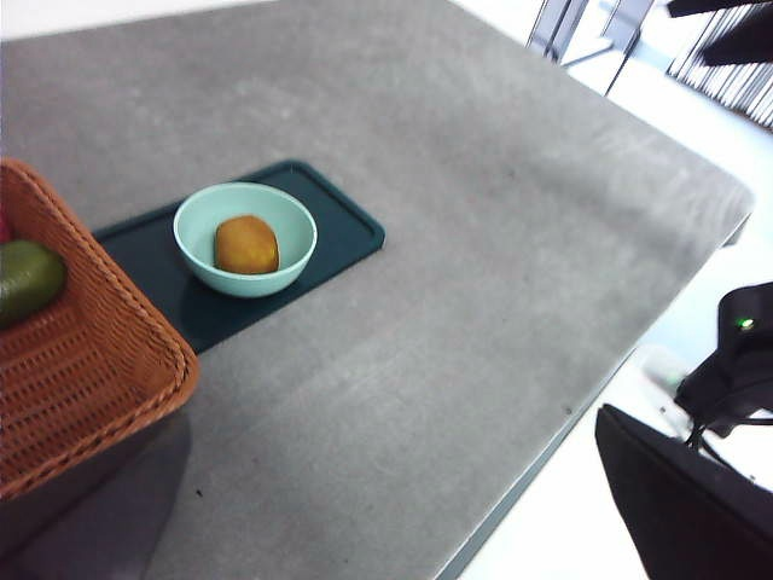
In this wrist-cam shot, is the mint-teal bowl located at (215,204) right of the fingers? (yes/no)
no
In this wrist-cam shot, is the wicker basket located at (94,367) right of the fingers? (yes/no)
no
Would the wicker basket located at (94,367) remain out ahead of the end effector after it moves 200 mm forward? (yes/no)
yes
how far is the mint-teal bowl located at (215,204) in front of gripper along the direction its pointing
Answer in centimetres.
40.6 cm from the fingertips.
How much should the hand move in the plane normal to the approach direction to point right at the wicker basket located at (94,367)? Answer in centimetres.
It's 22.8 cm to the left and 12.9 cm down in the gripper's frame.
